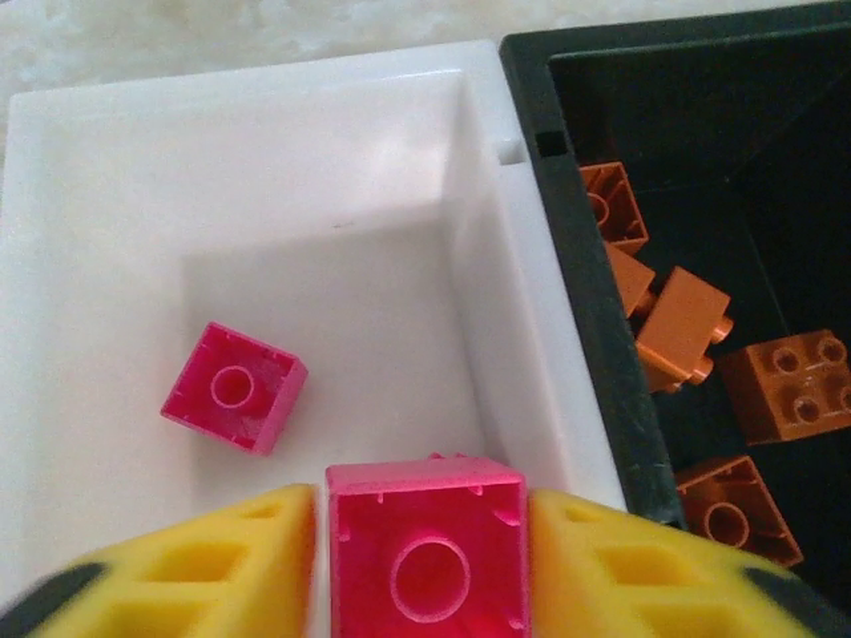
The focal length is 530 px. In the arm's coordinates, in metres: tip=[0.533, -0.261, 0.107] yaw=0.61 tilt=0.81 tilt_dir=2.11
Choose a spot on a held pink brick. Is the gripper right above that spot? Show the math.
Held pink brick: pixel (428, 573)
Going straight down, the gripper lands at: (421, 514)
Gap right in the image ≈ 0.001 m
Gap up in the image ≈ -0.009 m
Image right, in the arm's axes = (cos(yaw), sin(yaw)) = (cos(0.61), sin(0.61)) = (0.820, 0.573)
Image up, in the arm's axes = (-sin(yaw), cos(yaw)) = (-0.573, 0.820)
Move = gap right · image right + gap up · image up = 0.001 · (0.820, 0.573) + (-0.009) · (-0.573, 0.820) = (0.006, -0.007) m
Target = tip + move = (0.533, -0.261) + (0.006, -0.007) = (0.539, -0.268) m
Length of the move = √(0.006² + (-0.007)²) = 0.009 m
Lined up (within 0.02 m)? 0.009 < 0.02, so yes
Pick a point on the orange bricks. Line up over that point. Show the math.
Orange bricks: pixel (681, 323)
Going straight down, the gripper lands at: (421, 514)
Gap right in the image ≈ 0.084 m
Gap up in the image ≈ 0.055 m
Image right, in the arm's axes = (cos(yaw), sin(yaw)) = (cos(0.61), sin(0.61)) = (0.820, 0.573)
Image up, in the arm's axes = (-sin(yaw), cos(yaw)) = (-0.573, 0.820)
Move = gap right · image right + gap up · image up = 0.084 · (0.820, 0.573) + 0.055 · (-0.573, 0.820) = (0.037, 0.093) m
Target = tip + move = (0.533, -0.261) + (0.037, 0.093) = (0.570, -0.168) m
Length of the move = √(0.037² + 0.093²) = 0.100 m
Lined up to begin with (within 0.02 m)? 0.100 ≥ 0.02, so no
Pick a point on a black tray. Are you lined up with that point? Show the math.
Black tray: pixel (585, 306)
Going straight down, the gripper lands at: (421, 514)
Gap right in the image ≈ 0.036 m
Gap up in the image ≈ 0.042 m
Image right, in the arm's axes = (cos(yaw), sin(yaw)) = (cos(0.61), sin(0.61)) = (0.820, 0.573)
Image up, in the arm's axes = (-sin(yaw), cos(yaw)) = (-0.573, 0.820)
Move = gap right · image right + gap up · image up = 0.036 · (0.820, 0.573) + 0.042 · (-0.573, 0.820) = (0.005, 0.055) m
Target = tip + move = (0.533, -0.261) + (0.005, 0.055) = (0.538, -0.206) m
Length of the move = √(0.005² + 0.055²) = 0.055 m
Lined up (within 0.02 m)? 0.055 ≥ 0.02, so no
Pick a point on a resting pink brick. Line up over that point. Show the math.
Resting pink brick: pixel (236, 386)
Going straight down, the gripper lands at: (421, 514)
Gap right in the image ≈ -0.052 m
Gap up in the image ≈ 0.037 m
Image right, in the arm's axes = (cos(yaw), sin(yaw)) = (cos(0.61), sin(0.61)) = (0.820, 0.573)
Image up, in the arm's axes = (-sin(yaw), cos(yaw)) = (-0.573, 0.820)
Move = gap right · image right + gap up · image up = -0.052 · (0.820, 0.573) + 0.037 · (-0.573, 0.820) = (-0.064, 0.001) m
Target = tip + move = (0.533, -0.261) + (-0.064, 0.001) = (0.469, -0.260) m
Length of the move = √((-0.064)² + 0.001²) = 0.064 m
Lined up to begin with (within 0.02 m)? 0.064 ≥ 0.02, so no
